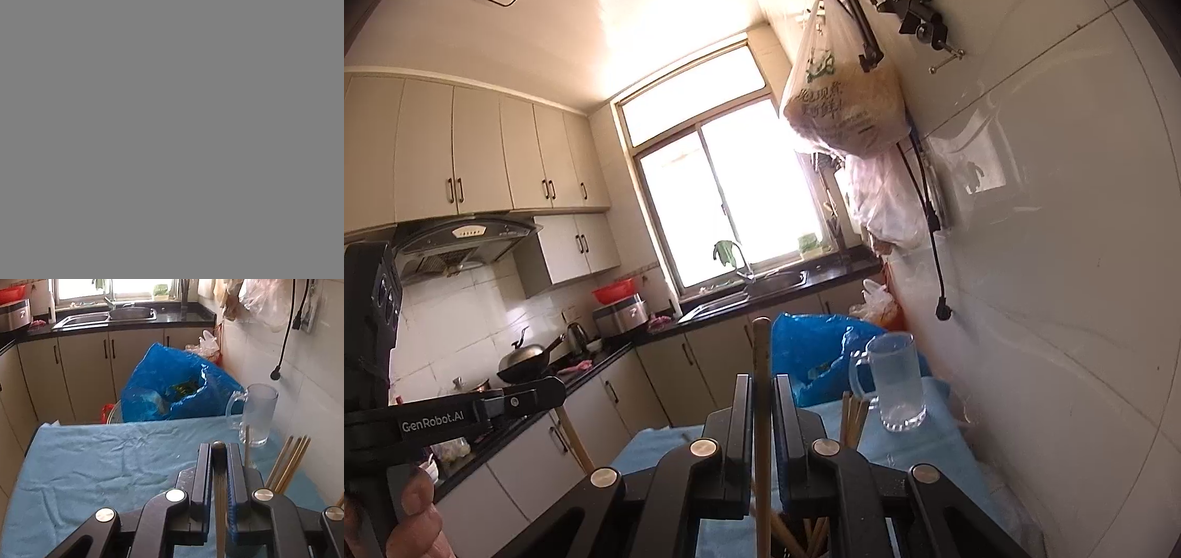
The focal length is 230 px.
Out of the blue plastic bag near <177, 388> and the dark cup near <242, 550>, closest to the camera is the dark cup.
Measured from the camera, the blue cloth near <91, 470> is 522 mm away.
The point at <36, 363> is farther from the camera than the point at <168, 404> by 512 mm.
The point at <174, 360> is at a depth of 862 mm.
